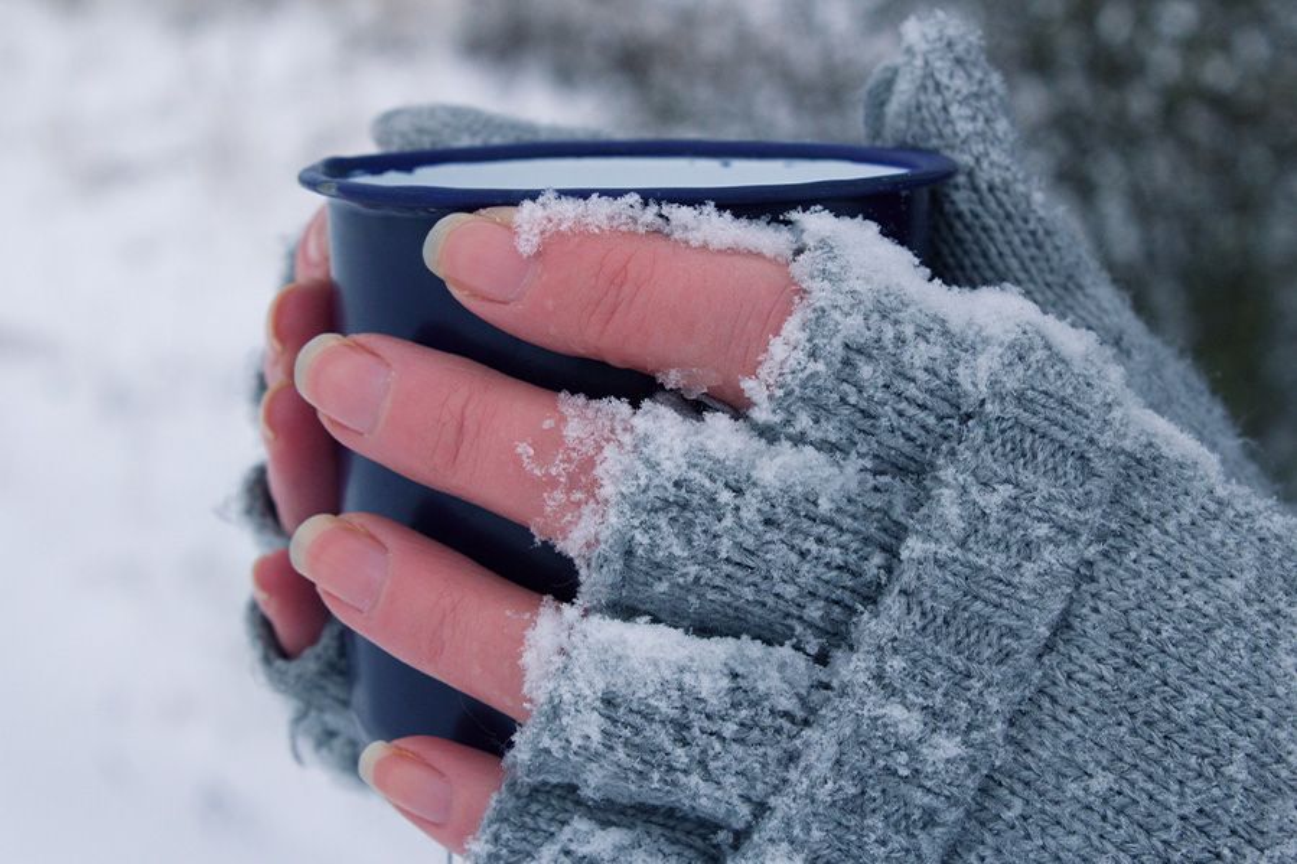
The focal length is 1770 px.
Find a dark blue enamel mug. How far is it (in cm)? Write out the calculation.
Position in the image: (433, 319)
Edges: (352, 706), (698, 140)
Span in pixels = sqrt((698 - 352)^2 + (706 - 140)^2) = 663 px
Actual span ≈ 9.1 cm
Depth = focal length * actual span / span in pixels = 1770 * 9.1 / 663 = 24.3 cm
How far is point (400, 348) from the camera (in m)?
0.24
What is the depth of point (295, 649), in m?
0.30
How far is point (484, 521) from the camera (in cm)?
24.0
